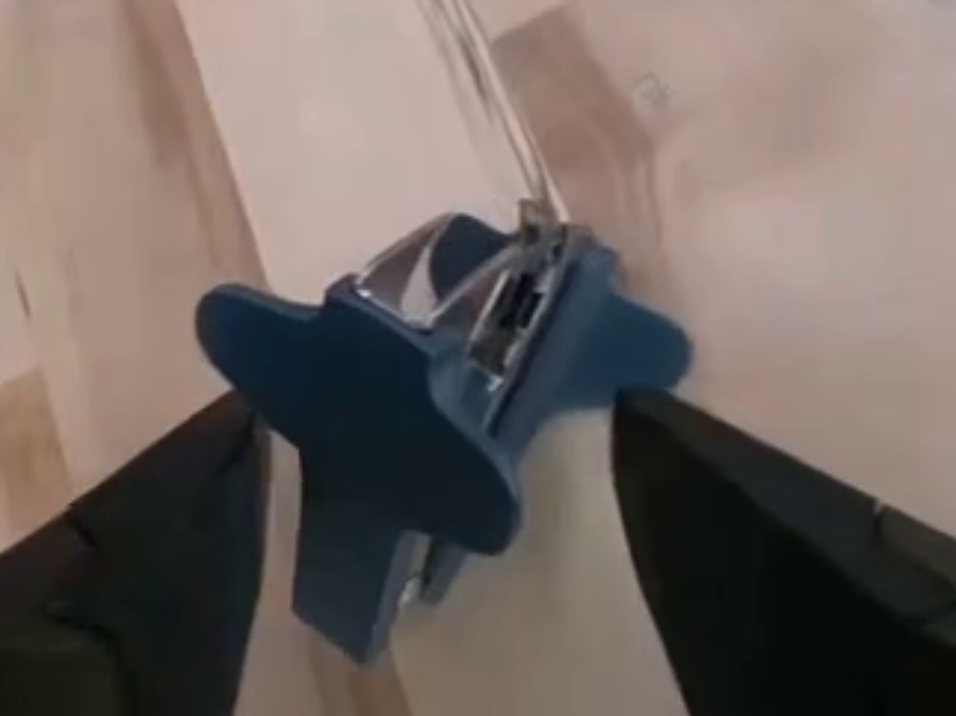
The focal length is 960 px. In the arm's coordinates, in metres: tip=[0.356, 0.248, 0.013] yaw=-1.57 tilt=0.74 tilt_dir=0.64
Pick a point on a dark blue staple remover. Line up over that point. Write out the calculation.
Dark blue staple remover: at (409, 377)
Spot straight below the gripper: (456, 419)
Offset right in the picture ≈ 0.003 m
Offset up in the picture ≈ 0.003 m
Picture right, in the arm's axes = (cos(yaw), sin(yaw)) = (cos(-1.57), sin(-1.57)) = (0.001, -1.000)
Picture up, in the arm's axes = (-sin(yaw), cos(yaw)) = (1.000, 0.001)
Move = offset right × picture right + offset up × picture up = 0.003 × (0.001, -1.000) + 0.003 × (1.000, 0.001) = (0.003, -0.003) m
Goal = tip + move = (0.356, 0.248) + (0.003, -0.003) = (0.359, 0.245) m
Distance to move = √(0.003² + (-0.003)²) = 0.004 m
Already lined up (within 0.02 m)? 0.004 < 0.02, so yes
